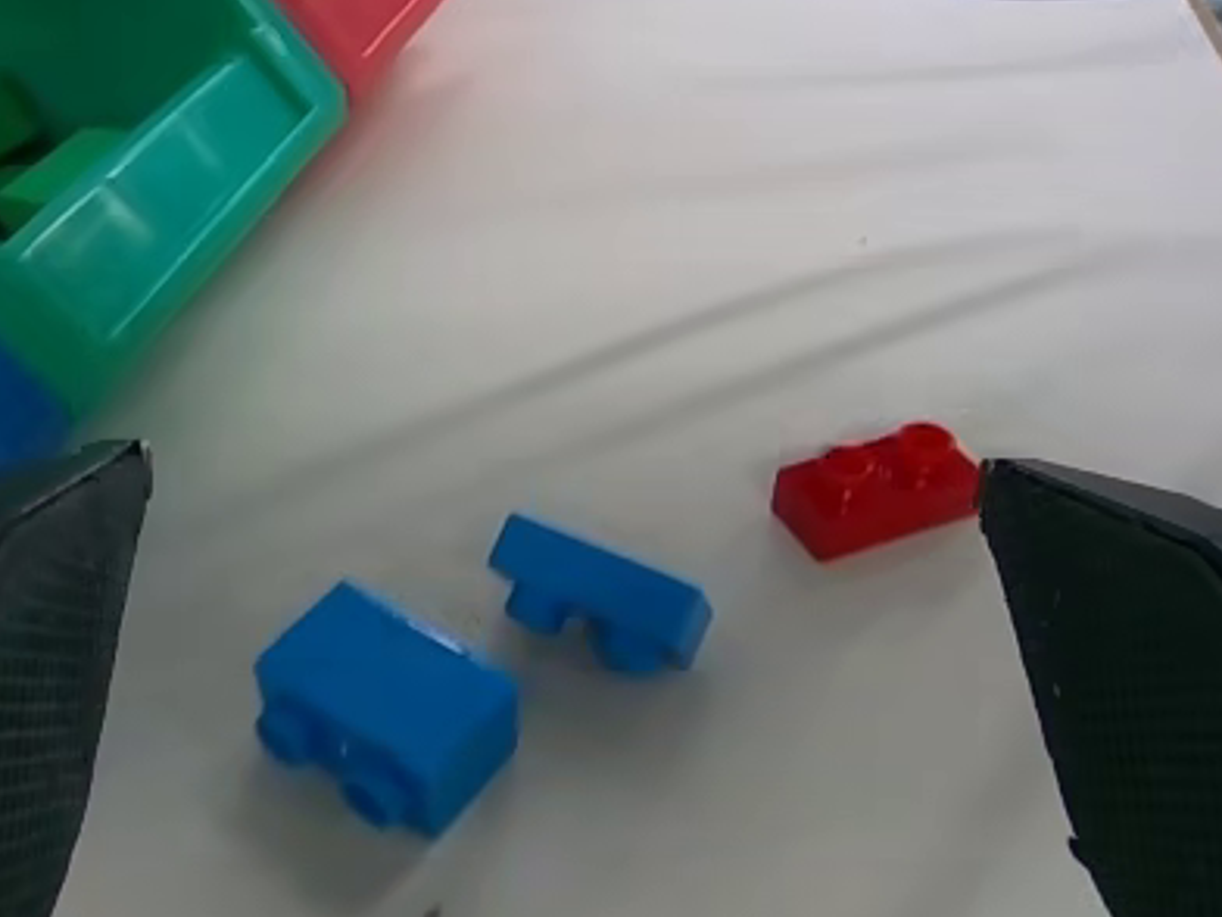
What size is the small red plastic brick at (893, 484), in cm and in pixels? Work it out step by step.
Actual size ~ 3.3 cm
Edges: (783, 520), (970, 460)
Size in the image = sqrt((970 - 783)**2 + (520 - 460)**2) = 196 px
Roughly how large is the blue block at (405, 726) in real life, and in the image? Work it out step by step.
Actual size ~ 3.4 cm
Edges: (282, 640), (484, 781)
Size in the image = sqrt((484 - 282)**2 + (781 - 640)**2) = 246 px
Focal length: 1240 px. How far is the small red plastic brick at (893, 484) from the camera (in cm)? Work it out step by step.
Depth = focal length * actual size / size in the image = 1240 * 3.3 / 196 = 20.9 cm
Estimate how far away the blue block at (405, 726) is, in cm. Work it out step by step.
Depth = focal length * actual size / size in the image = 1240 * 3.4 / 246 = 17.1 cm
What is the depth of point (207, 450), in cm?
22.5
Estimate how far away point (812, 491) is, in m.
0.202
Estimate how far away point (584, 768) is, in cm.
17.2
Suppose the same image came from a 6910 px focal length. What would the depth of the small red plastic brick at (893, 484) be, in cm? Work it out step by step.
Depth = focal length * actual size / size in the image = 6910 * 3.3 / 196 = 116.3 cm
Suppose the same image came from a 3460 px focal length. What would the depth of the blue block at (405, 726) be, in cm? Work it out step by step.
Depth = focal length * actual size / size in the image = 3460 * 3.4 / 246 = 47.8 cm
